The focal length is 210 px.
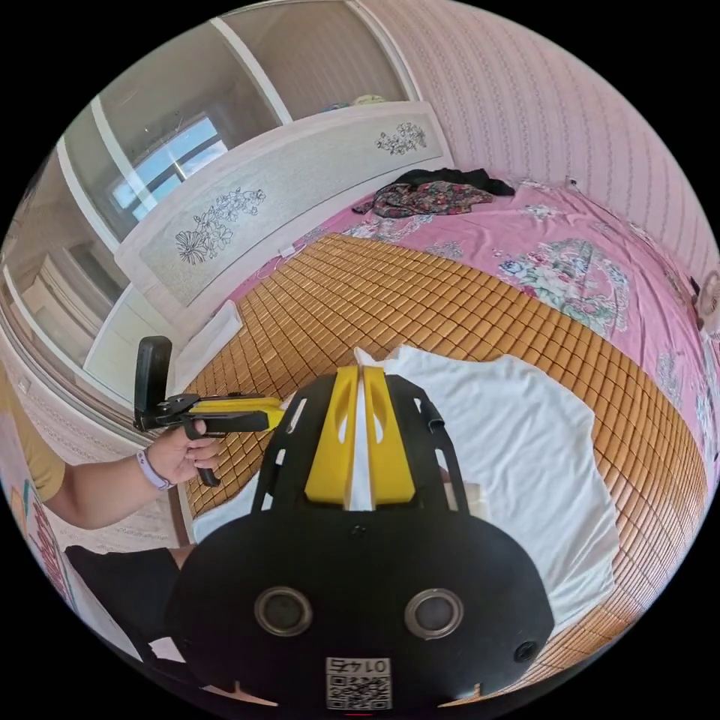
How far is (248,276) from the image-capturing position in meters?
0.937

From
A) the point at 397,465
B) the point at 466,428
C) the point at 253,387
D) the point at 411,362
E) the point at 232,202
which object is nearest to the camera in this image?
the point at 397,465

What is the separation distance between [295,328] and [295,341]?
54 millimetres

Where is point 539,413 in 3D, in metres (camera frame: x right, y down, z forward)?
(0.274, 0.074, 0.248)

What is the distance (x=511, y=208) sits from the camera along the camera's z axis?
0.552 metres

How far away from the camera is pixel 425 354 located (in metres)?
0.370

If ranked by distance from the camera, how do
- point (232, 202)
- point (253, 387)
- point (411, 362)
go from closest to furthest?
point (411, 362) < point (253, 387) < point (232, 202)

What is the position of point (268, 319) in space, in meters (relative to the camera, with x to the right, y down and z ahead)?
(-0.307, -0.152, 0.643)

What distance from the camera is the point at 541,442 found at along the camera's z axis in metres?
0.229

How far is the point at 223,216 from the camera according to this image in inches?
27.87

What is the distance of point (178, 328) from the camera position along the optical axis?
0.844 meters

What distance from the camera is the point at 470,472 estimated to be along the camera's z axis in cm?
24.9

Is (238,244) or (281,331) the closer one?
(281,331)

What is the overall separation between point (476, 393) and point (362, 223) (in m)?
0.873

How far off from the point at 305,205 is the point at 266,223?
0.208m

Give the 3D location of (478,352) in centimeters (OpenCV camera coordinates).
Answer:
(21.1, -2.4, 34.3)

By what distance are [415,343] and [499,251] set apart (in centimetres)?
40.0

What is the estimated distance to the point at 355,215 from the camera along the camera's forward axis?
897mm

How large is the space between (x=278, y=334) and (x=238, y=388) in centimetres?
18.7

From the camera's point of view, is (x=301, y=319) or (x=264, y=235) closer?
(x=301, y=319)

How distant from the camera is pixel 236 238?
800 mm

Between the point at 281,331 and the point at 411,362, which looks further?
the point at 281,331

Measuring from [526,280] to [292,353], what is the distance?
1.991ft
